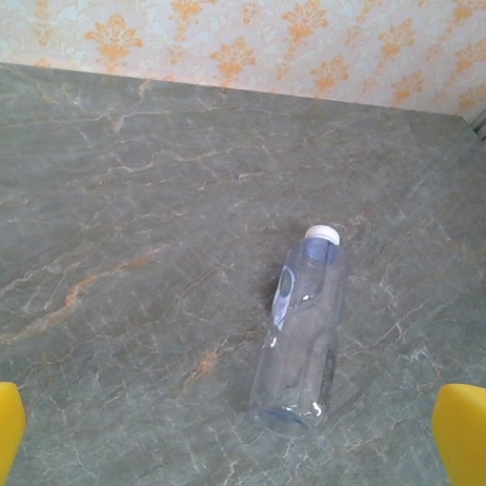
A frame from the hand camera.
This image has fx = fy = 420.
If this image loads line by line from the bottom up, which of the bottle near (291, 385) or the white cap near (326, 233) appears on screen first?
The bottle
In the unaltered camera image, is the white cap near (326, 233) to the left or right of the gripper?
Right
